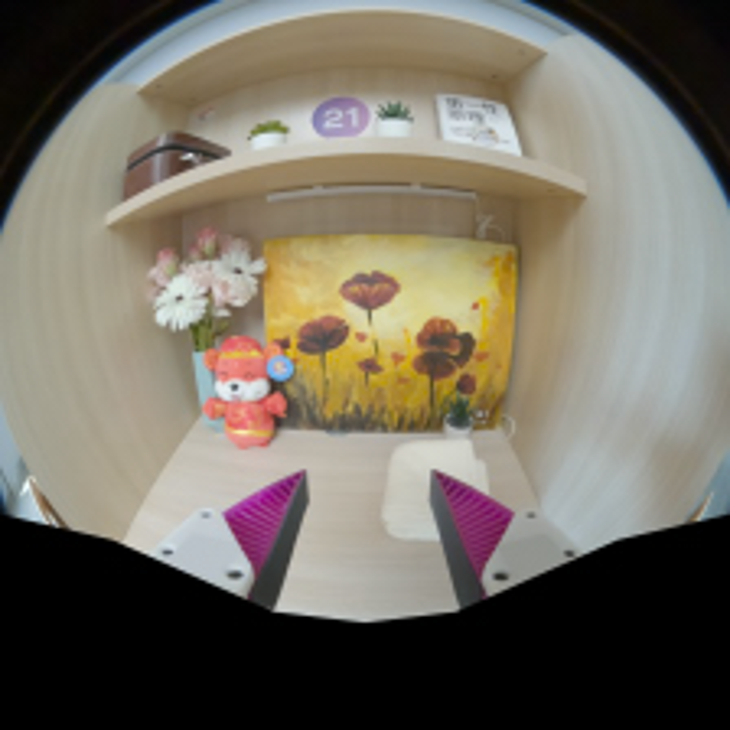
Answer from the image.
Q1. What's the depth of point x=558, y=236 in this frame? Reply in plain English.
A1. Looking through the camera, point x=558, y=236 is about 33.2 centimetres away.

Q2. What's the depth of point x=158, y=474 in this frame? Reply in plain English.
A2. Looking through the camera, point x=158, y=474 is about 44.0 centimetres away.

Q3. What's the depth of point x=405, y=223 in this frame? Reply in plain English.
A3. Looking through the camera, point x=405, y=223 is about 49.4 centimetres away.

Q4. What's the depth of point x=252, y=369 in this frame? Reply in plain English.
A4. Looking through the camera, point x=252, y=369 is about 49.4 centimetres away.

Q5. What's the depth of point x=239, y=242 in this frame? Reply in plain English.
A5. Looking through the camera, point x=239, y=242 is about 46.6 centimetres away.

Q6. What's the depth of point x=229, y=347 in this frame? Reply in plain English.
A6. Looking through the camera, point x=229, y=347 is about 49.4 centimetres away.

